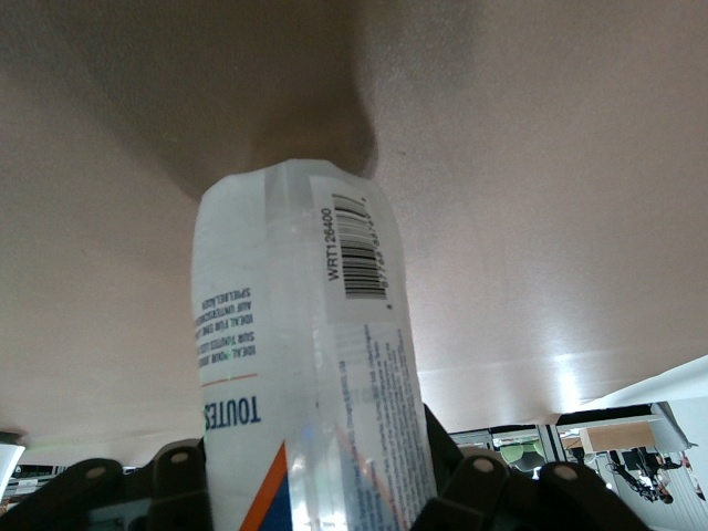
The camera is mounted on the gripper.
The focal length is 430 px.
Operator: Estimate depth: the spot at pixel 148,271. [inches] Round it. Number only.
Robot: 8
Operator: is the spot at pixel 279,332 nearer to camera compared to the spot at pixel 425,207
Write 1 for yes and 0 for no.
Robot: 1
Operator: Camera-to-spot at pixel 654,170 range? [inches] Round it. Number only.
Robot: 7
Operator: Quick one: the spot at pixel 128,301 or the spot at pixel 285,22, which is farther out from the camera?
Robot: spot at pixel 128,301
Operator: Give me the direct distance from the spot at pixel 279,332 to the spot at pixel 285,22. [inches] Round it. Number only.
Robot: 3
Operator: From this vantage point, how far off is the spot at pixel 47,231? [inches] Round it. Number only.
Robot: 7
